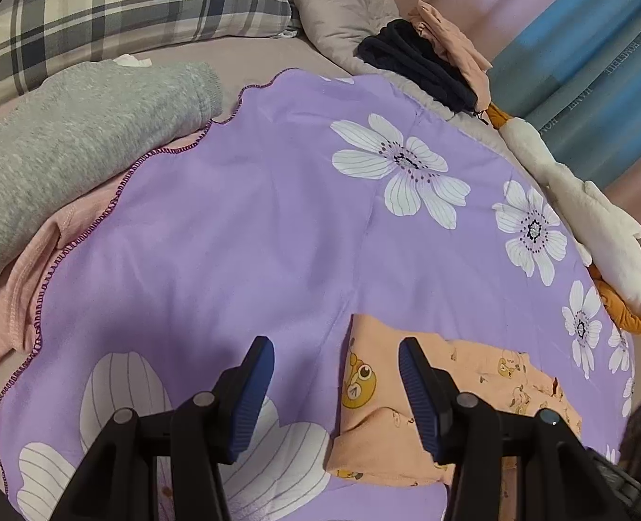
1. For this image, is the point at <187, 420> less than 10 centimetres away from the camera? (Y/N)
Y.
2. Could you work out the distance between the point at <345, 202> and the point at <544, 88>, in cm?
125.7 centimetres.
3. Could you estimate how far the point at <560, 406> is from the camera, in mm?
280 millimetres.
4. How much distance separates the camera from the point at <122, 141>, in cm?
13.3 centimetres.
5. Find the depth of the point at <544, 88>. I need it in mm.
790 millimetres.
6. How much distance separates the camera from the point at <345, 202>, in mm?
284 millimetres.
